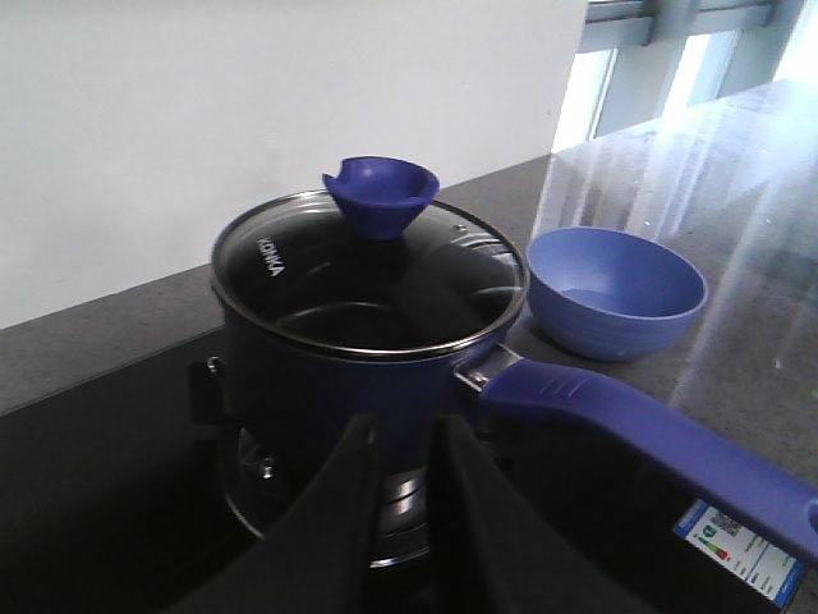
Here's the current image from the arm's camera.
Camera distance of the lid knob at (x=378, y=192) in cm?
32.3 cm from the camera.

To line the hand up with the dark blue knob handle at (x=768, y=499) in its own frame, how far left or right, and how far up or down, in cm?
You'd move 12.0 cm right and 7.0 cm down.

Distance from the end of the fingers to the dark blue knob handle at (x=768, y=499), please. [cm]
Looks like 15.7 cm.

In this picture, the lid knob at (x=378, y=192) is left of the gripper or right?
From what I can see, left.

